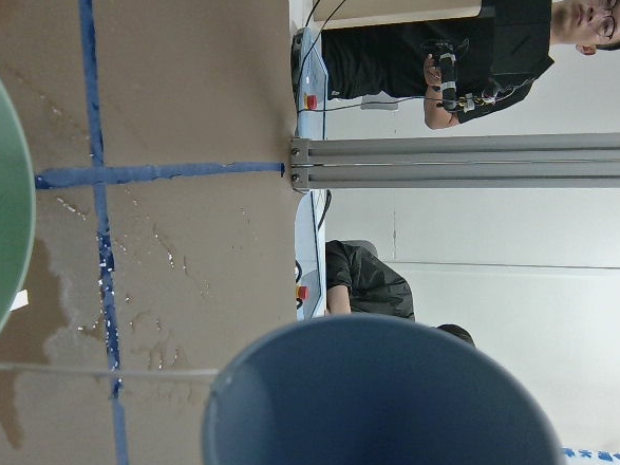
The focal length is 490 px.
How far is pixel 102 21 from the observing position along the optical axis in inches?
10.55

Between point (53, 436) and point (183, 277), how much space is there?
0.479 feet

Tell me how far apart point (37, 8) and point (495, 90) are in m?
1.184

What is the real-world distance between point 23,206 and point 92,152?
0.347 feet

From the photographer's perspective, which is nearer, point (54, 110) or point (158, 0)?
point (54, 110)

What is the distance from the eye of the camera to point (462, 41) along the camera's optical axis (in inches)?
52.23

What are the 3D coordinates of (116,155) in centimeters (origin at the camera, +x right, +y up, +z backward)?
(-11.1, 4.4, -28.2)

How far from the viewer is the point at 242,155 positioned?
1.551 feet

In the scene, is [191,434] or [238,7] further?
[238,7]

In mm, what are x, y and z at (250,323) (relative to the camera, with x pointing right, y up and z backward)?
(-61, -94, -504)

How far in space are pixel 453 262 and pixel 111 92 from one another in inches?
93.95

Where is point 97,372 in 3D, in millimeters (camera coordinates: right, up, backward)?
(-116, -77, -267)

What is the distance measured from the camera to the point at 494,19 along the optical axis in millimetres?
1136

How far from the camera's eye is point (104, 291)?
0.895 ft

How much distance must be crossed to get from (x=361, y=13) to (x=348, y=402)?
1172 mm

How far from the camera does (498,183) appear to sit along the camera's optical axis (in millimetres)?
571

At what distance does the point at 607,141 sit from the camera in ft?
1.776

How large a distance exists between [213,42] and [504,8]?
3.154 ft

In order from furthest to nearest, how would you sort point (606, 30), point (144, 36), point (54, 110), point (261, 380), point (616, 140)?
1. point (606, 30)
2. point (616, 140)
3. point (144, 36)
4. point (54, 110)
5. point (261, 380)

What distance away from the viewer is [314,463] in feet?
0.559

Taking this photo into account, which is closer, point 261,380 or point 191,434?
point 261,380

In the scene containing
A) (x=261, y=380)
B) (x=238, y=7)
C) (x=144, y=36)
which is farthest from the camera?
(x=238, y=7)

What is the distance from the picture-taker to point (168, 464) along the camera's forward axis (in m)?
0.345
